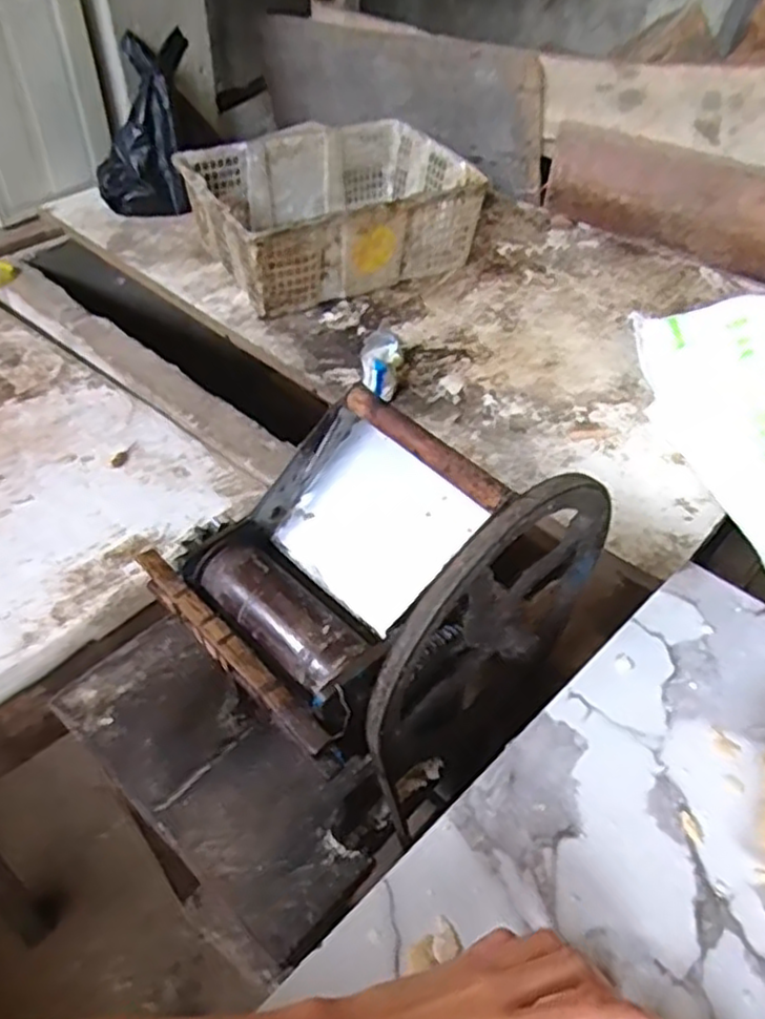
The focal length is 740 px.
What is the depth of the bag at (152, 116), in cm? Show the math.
Edge pixels: (131, 31), (133, 216)
Actual size ~ 36.7 cm
Size in the image = sqrt((133 - 131)**2 + (216 - 31)**2) = 185 px
Distance from the camera = focal length * actual size / size in the image = 740 * 36.7 / 185 = 146.8 cm
